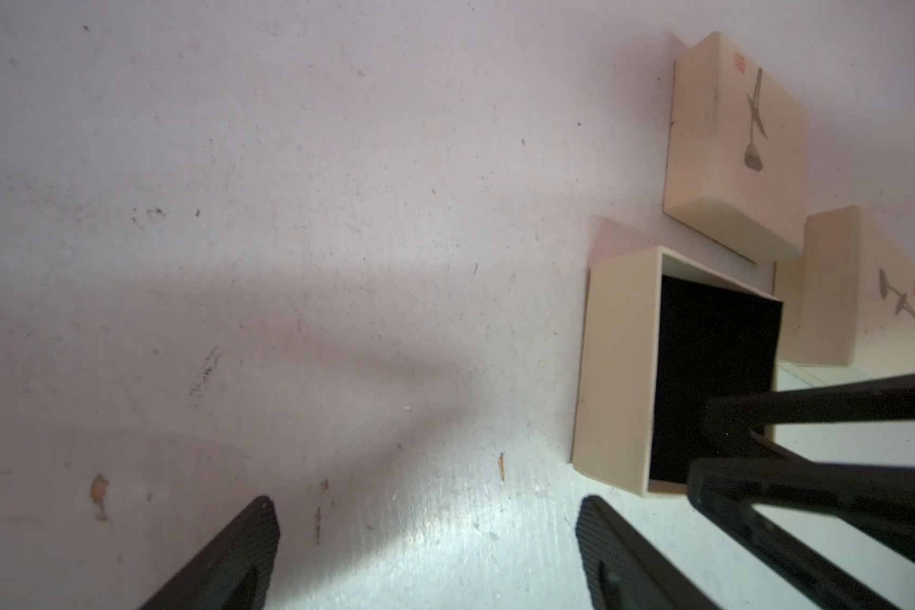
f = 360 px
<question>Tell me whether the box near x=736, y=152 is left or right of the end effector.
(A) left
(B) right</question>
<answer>B</answer>
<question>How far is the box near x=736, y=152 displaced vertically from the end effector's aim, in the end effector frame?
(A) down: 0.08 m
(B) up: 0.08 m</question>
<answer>B</answer>
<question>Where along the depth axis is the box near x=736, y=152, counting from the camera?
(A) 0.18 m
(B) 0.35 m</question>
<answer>A</answer>
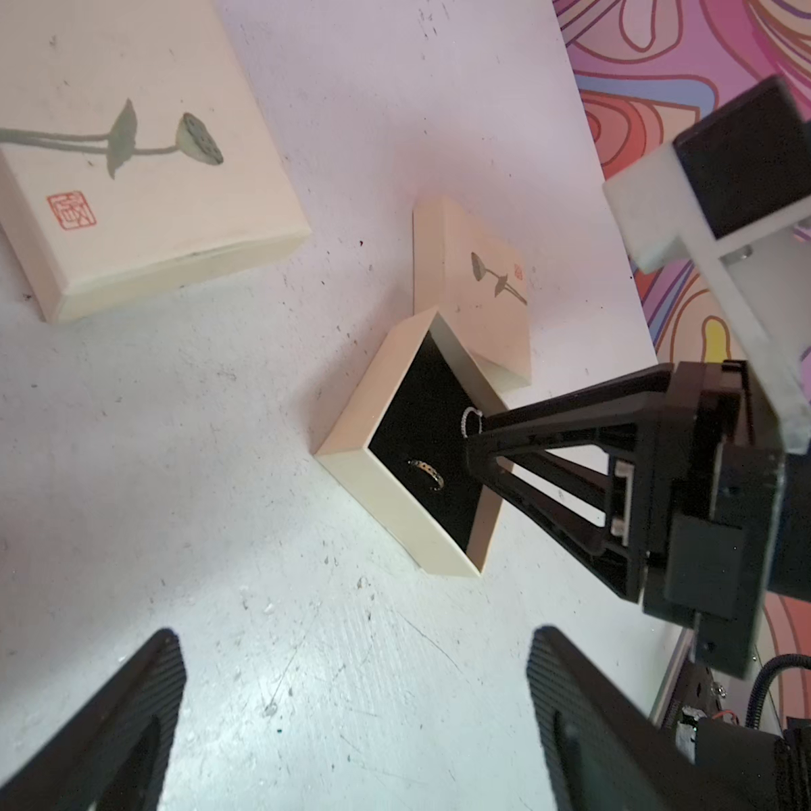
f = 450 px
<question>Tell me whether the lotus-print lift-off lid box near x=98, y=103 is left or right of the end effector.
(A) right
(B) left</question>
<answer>B</answer>
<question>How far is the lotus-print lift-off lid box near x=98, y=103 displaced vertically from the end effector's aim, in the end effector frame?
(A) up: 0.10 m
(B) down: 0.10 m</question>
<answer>A</answer>
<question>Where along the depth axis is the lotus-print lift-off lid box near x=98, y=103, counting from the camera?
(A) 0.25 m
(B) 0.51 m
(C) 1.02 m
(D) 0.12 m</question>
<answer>D</answer>
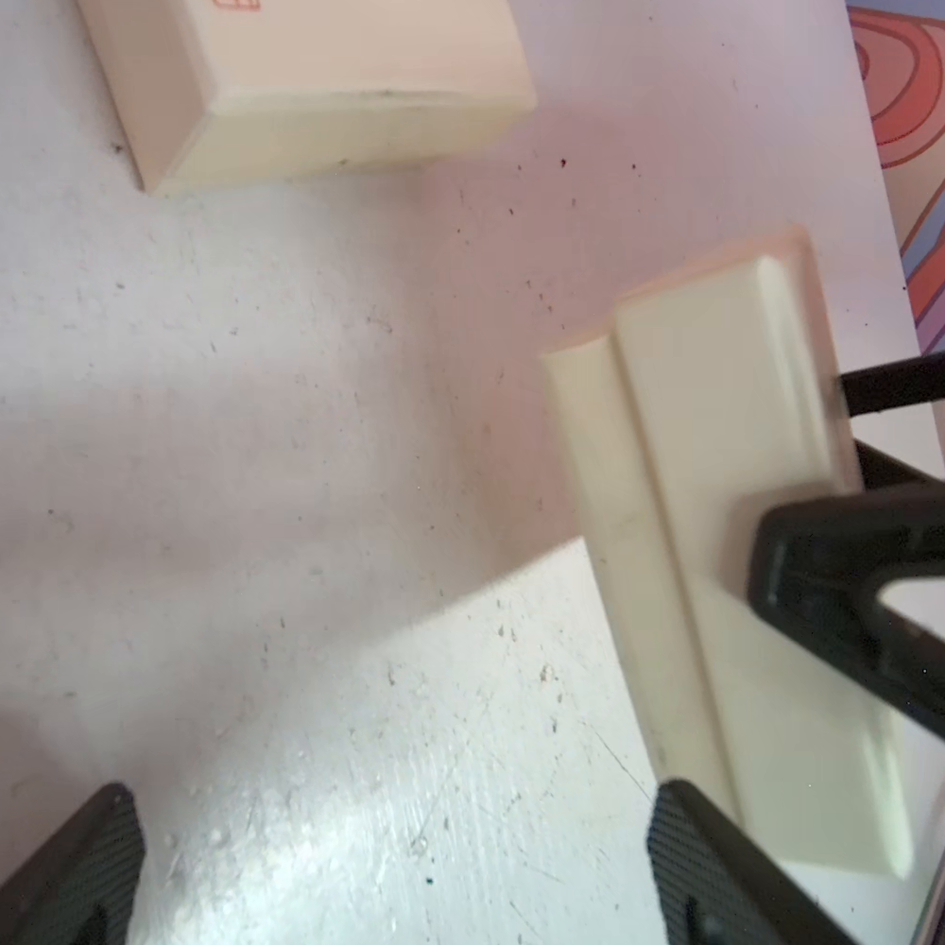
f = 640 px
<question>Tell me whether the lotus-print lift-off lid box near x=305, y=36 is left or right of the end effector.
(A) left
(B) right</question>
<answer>A</answer>
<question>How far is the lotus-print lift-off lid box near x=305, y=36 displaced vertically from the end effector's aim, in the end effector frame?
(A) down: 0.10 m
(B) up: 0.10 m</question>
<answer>B</answer>
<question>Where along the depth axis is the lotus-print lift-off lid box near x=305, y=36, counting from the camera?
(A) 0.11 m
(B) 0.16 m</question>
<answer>A</answer>
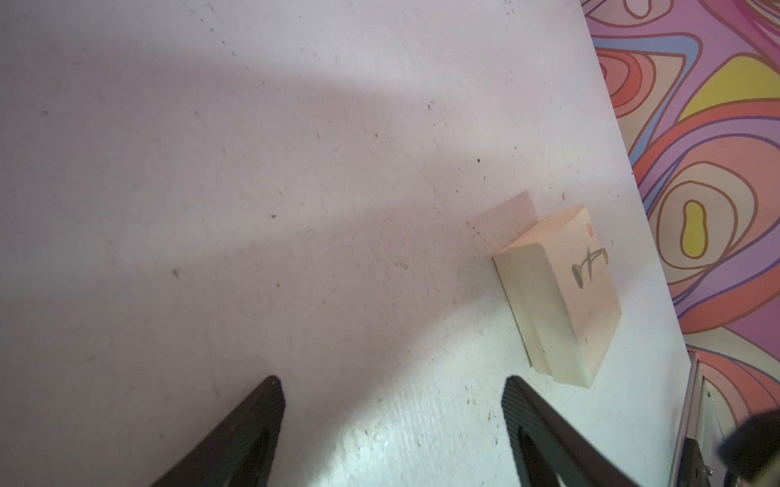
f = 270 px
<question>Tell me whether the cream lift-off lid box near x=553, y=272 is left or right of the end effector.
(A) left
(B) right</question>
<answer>B</answer>
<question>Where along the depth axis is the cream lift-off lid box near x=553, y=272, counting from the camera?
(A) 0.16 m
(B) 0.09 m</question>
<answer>A</answer>
